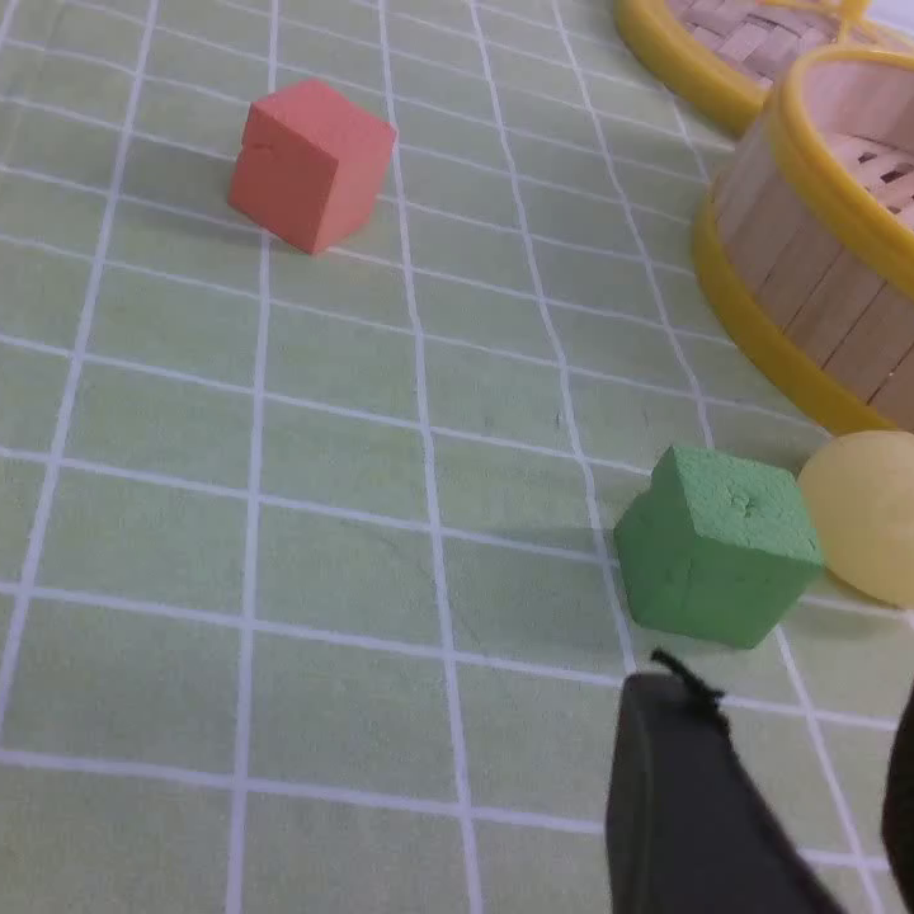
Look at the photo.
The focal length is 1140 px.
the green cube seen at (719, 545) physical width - 5.2 cm
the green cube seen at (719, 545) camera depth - 26.6 cm
